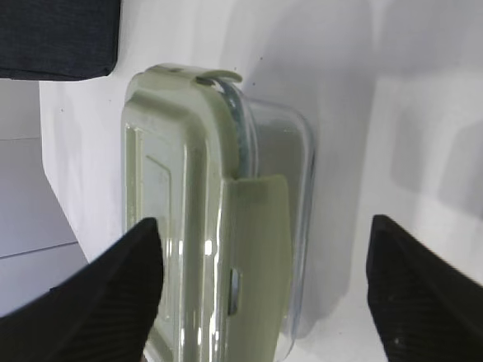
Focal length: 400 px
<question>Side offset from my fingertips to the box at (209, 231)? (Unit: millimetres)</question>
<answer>18 millimetres to the left</answer>
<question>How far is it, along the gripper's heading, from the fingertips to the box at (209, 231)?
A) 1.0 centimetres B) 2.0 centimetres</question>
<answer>B)</answer>
